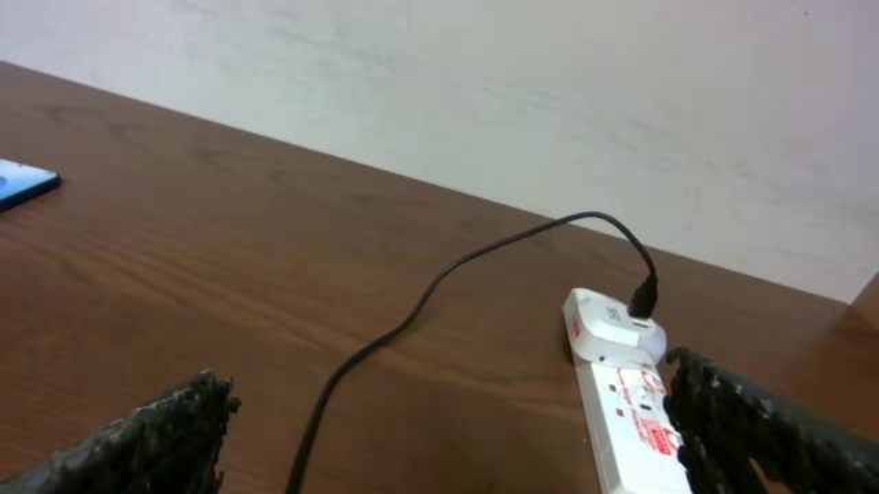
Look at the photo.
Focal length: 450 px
the white adapter at (618,342) L/R: right
the white adapter at (618,342) distance to camera (inches): 13
